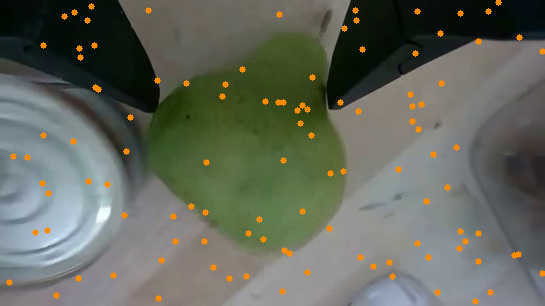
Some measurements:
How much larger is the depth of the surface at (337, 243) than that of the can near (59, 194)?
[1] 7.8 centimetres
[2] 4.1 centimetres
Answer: 1
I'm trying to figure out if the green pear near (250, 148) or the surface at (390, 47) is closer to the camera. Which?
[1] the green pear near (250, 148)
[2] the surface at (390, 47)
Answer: 2
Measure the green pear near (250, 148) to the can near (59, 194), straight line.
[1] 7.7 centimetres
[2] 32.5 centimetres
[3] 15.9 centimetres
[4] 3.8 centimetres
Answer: 1
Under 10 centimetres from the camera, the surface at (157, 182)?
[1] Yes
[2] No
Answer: 2
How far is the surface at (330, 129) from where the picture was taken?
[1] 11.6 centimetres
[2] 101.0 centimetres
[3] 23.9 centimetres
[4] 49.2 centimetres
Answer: 1
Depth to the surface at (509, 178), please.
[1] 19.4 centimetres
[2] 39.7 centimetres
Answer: 1
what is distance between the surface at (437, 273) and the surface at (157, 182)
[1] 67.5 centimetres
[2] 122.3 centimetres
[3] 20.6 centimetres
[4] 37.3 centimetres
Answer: 3
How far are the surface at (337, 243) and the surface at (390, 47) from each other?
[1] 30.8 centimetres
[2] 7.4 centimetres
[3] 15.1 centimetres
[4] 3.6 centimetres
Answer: 3
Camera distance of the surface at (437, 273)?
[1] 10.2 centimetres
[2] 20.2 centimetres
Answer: 2
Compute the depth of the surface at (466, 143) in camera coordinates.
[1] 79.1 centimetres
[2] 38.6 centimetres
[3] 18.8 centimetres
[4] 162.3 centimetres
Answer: 3
